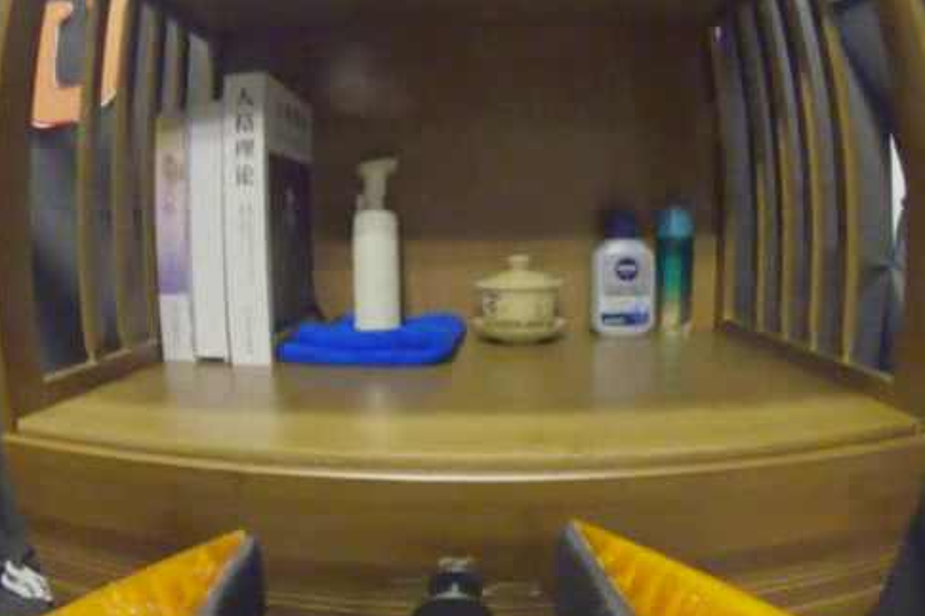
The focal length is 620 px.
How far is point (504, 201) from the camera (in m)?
0.605
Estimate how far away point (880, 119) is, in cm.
75.1
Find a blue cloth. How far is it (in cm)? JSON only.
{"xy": [336, 346], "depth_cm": 48.9}
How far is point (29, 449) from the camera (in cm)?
29.2
